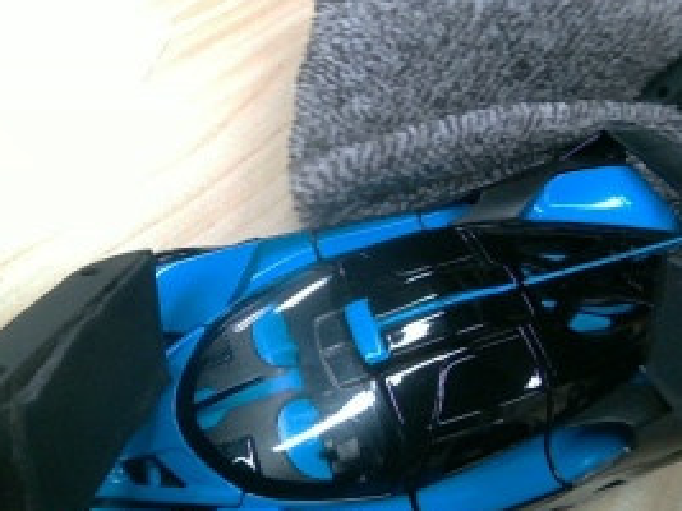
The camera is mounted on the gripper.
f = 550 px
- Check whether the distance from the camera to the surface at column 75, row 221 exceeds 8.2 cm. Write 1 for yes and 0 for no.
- 1
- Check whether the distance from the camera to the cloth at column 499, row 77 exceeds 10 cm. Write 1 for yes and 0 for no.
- 1
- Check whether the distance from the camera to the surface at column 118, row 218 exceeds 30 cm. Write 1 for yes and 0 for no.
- 0
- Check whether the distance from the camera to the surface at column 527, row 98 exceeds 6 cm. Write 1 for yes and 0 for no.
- 1
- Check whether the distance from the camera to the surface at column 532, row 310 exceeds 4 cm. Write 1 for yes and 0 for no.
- 1
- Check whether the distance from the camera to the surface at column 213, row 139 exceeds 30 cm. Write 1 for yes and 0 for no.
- 0
